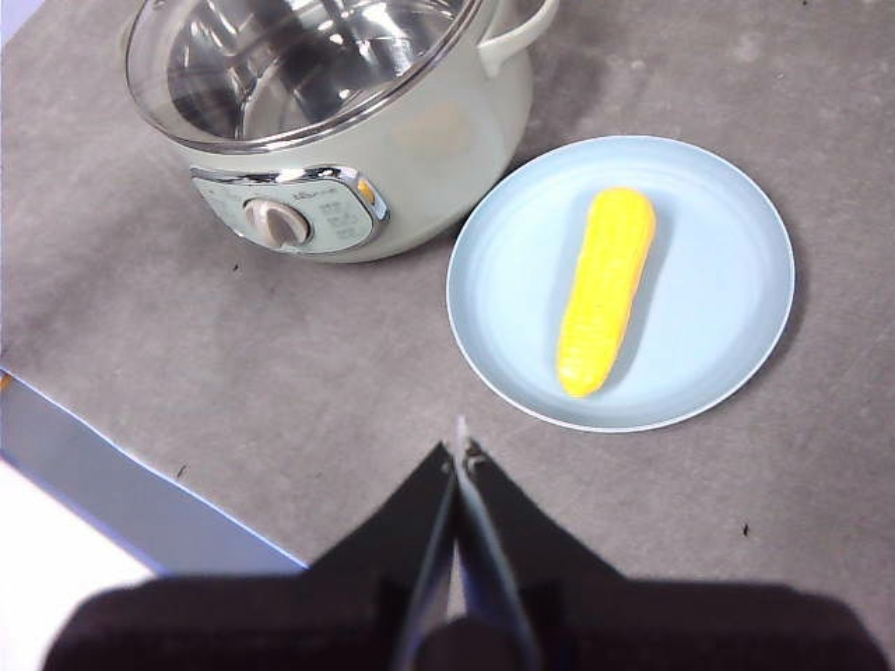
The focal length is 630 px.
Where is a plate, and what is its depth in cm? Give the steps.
Pixel: (713, 301)
Endpoints: (448, 283), (793, 283)
Span in the image = 793 − 448 = 345 px
Physical span ≈ 19.9 cm
Distance = focal length × physical span / span in the image = 630 × 19.9 / 345 = 36.3 cm
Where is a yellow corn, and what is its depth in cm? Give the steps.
Pixel: (620, 229)
Endpoints: (580, 396), (629, 189)
Span in the image = √((629 − 580)² + (396 − 189)²) = 213 px
Physical span ≈ 12.7 cm
Distance = focal length × physical span / span in the image = 630 × 12.7 / 213 = 37.6 cm
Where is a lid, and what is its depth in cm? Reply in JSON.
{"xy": [231, 76], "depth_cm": 45.4}
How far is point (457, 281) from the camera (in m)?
0.408
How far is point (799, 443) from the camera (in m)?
0.331
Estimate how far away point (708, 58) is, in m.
0.453
